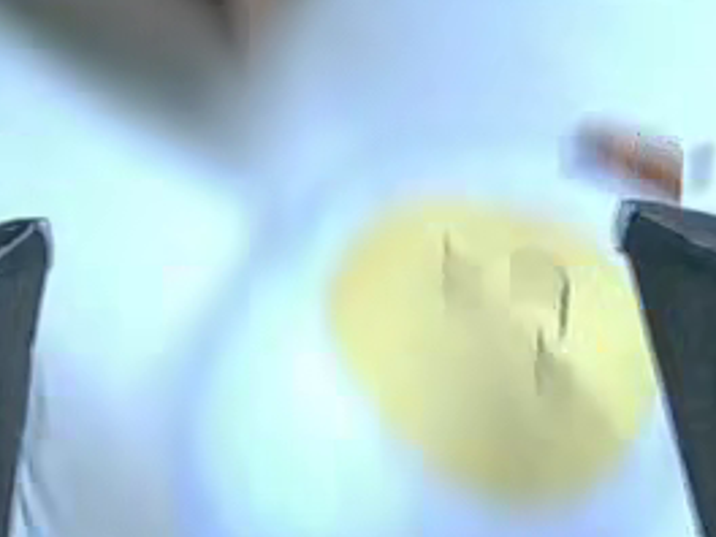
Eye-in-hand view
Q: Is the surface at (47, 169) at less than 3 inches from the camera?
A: No.
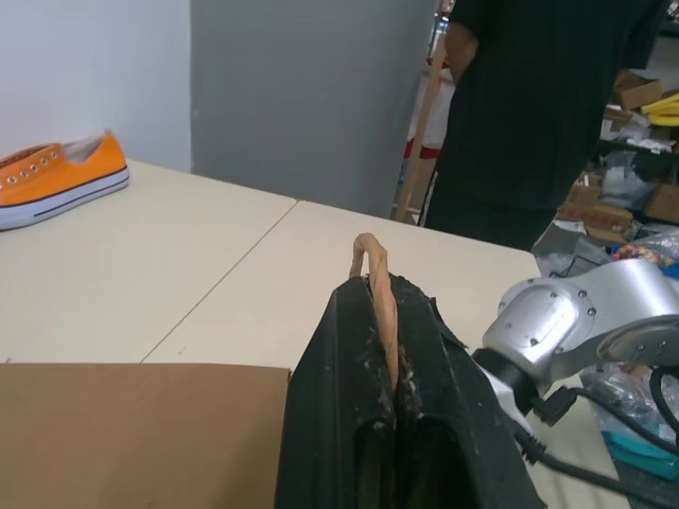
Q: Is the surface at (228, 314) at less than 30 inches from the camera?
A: Yes.
